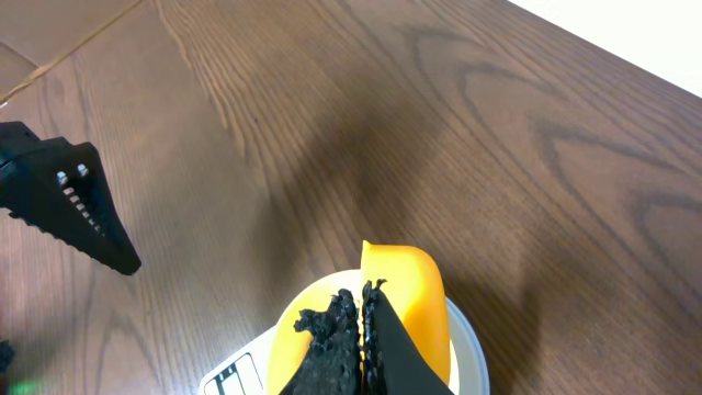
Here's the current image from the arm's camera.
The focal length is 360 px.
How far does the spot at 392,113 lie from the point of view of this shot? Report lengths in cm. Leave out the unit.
38.8
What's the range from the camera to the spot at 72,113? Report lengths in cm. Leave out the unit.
59.2
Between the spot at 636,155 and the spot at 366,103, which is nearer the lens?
spot at 636,155
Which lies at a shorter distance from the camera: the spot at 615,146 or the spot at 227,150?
spot at 615,146
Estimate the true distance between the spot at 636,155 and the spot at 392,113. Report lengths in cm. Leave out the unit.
22.1
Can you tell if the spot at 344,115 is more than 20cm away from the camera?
Yes
